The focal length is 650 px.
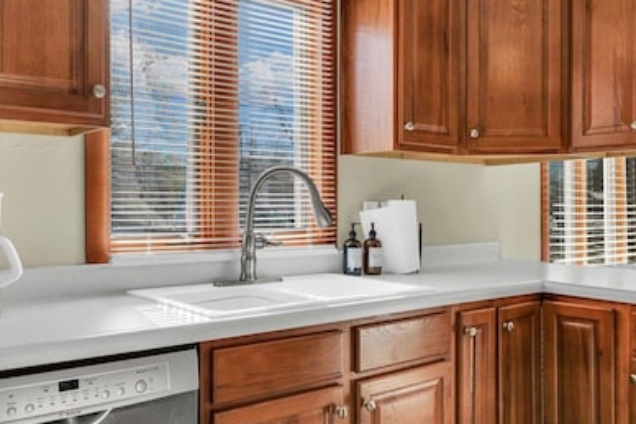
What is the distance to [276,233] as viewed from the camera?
2533 millimetres

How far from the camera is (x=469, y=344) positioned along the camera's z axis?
7.10ft

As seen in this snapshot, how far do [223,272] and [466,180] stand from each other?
4.64 feet

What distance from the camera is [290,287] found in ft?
7.26

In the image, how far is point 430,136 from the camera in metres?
2.62

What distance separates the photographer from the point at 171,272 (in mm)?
2168

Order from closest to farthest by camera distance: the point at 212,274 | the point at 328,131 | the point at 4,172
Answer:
the point at 4,172 → the point at 212,274 → the point at 328,131

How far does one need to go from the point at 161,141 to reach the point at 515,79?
1.52m

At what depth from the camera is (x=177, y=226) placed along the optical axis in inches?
88.4

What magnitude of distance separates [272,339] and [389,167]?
139 centimetres

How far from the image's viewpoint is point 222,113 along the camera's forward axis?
7.75 feet

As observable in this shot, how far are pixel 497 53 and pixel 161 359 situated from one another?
1979 millimetres

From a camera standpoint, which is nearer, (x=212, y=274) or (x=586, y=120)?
(x=212, y=274)

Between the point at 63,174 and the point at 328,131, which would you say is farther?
the point at 328,131

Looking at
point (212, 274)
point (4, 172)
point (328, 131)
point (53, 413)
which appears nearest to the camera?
point (53, 413)

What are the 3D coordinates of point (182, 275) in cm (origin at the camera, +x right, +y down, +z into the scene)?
(-46, 22, 220)

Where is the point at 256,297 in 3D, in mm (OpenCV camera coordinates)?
(-206, 284, 2153)

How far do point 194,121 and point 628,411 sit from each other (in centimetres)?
177

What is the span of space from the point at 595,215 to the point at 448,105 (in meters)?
1.97

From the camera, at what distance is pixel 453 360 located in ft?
6.97

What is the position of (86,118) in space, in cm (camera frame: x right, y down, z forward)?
(-61, -25, 169)

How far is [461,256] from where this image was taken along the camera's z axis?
3.10 m
